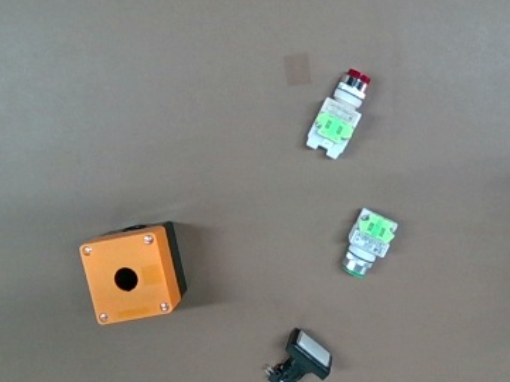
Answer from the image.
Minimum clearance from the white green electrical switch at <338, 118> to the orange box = 15cm
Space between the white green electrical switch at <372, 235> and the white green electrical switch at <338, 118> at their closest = 6cm
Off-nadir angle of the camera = 9°
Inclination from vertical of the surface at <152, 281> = 89°
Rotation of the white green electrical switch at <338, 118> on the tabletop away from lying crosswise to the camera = 64°
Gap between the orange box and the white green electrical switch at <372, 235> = 15cm
